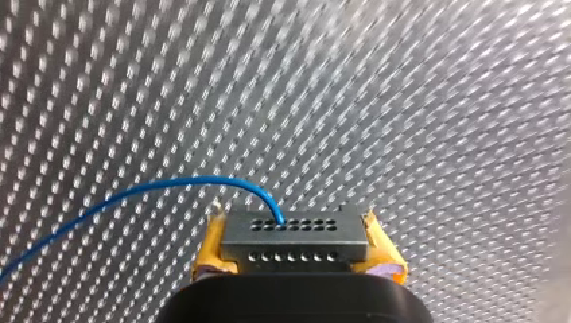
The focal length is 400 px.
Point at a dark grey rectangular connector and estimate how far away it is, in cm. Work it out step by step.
Position in the image: (319, 242)
Opposite edges: (222, 238), (366, 238)
Size in pixels = 366 - 222 = 144 px
Real size ≈ 4.1 cm
Depth = focal length × real size / size in pixels = 400 × 4.1 / 144 = 11.4 cm
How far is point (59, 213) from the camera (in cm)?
37.2
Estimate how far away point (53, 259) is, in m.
0.395
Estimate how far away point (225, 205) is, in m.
0.390
